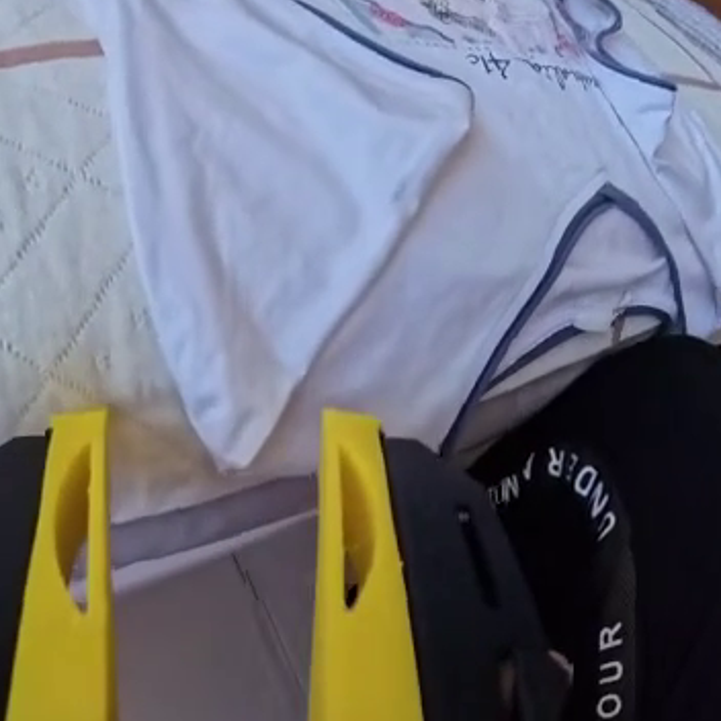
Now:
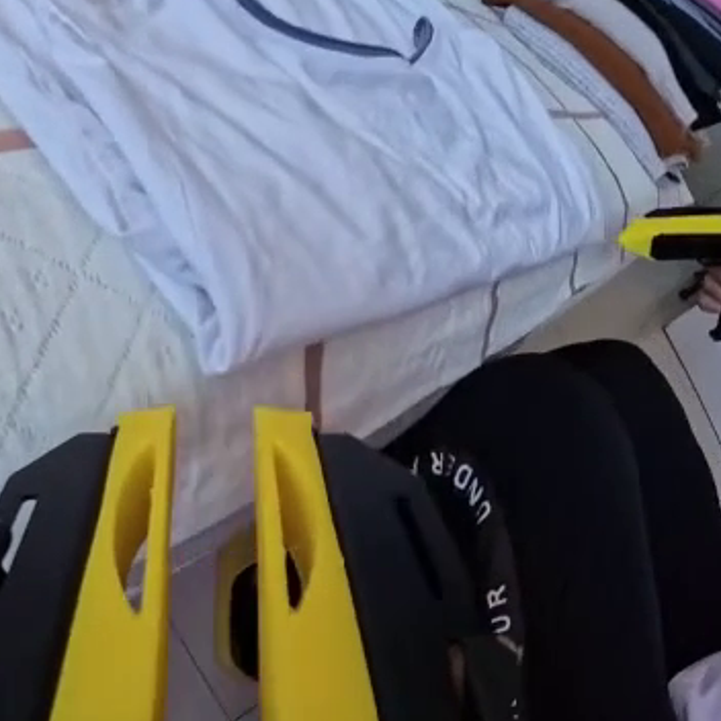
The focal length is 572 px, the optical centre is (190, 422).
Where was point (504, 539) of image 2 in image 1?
[628, 566]
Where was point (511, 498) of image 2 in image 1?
[636, 517]
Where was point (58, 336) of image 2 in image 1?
[41, 237]
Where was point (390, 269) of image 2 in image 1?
[484, 201]
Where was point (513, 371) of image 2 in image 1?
[652, 357]
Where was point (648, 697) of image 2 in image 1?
out of view
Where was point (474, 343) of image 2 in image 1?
[604, 317]
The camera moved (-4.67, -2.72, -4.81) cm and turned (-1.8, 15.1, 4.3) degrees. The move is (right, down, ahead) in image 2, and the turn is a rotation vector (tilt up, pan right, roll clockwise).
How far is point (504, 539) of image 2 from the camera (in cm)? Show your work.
In image 1: (628, 566)
Lens distortion: too large to triangulate
Estimated depth ≈ 32.6 cm
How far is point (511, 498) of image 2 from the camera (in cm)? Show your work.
In image 1: (636, 517)
Lens distortion: too large to triangulate
Estimated depth ≈ 33.4 cm
